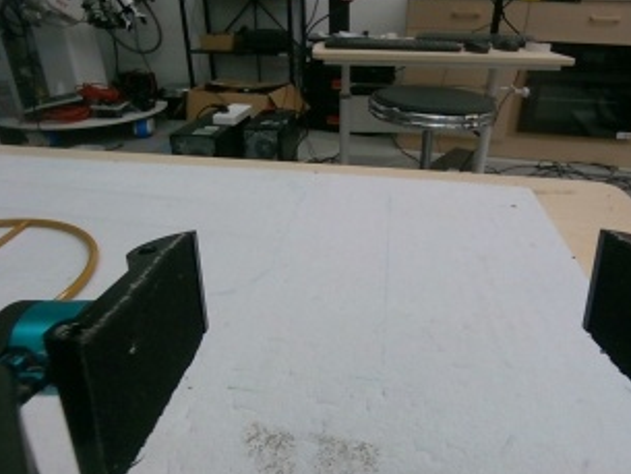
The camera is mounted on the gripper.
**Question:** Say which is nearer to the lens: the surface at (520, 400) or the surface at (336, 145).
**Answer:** surface at (520, 400)

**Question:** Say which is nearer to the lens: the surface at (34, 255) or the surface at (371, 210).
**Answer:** surface at (34, 255)

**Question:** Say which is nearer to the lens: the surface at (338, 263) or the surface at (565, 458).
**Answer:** surface at (565, 458)

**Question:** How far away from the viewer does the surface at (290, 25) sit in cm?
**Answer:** 282.1

